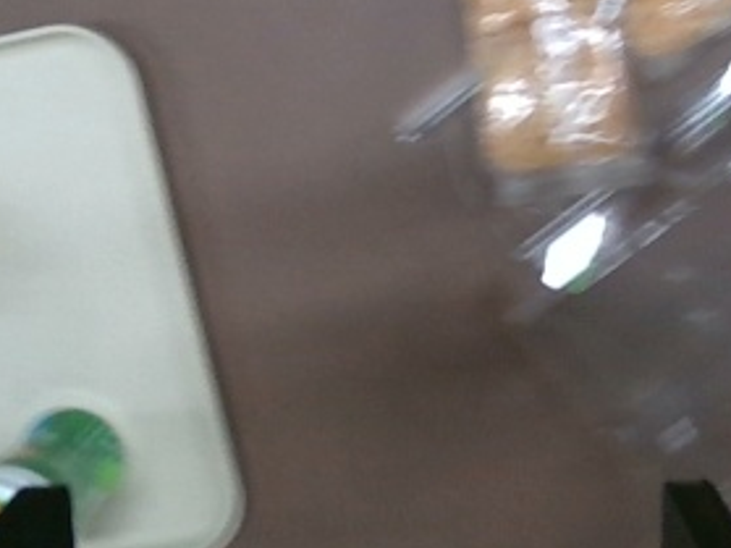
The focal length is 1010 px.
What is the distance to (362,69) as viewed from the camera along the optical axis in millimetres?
453

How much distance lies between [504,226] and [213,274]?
0.14 m

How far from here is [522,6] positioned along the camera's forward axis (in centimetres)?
38.5

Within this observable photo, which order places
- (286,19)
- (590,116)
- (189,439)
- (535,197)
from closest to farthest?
(590,116) → (535,197) → (286,19) → (189,439)

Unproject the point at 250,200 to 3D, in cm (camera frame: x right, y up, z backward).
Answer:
(-5.4, 3.5, -47.9)

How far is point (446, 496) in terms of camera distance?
506 millimetres

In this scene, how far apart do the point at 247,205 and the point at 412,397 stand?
0.395 feet

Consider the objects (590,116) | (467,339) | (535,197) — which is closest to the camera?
(590,116)

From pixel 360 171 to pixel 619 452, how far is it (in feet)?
0.60

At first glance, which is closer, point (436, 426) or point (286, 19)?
point (286, 19)

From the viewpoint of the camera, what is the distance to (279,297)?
490 millimetres

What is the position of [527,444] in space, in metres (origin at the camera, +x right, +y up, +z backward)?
(0.078, -0.081, -0.493)

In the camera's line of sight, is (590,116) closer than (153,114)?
Yes

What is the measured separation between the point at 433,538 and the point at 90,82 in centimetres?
27.4

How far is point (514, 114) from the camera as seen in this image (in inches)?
15.59

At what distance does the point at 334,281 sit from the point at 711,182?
18.0 centimetres

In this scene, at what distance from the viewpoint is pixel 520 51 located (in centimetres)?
39.0

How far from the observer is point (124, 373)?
20.06 inches

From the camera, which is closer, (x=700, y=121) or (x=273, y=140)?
(x=700, y=121)

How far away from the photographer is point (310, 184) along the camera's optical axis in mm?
472

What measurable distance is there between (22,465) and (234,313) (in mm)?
112

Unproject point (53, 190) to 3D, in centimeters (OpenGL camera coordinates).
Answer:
(-14.7, 4.1, -48.9)

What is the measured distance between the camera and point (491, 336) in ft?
1.57
